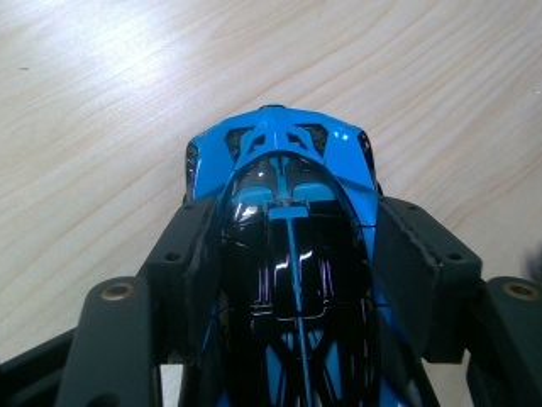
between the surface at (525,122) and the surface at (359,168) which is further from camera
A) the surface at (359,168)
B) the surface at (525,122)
B
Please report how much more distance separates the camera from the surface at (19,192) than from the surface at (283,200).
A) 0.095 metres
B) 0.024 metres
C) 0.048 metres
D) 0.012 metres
C
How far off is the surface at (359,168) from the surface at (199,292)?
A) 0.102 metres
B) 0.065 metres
B
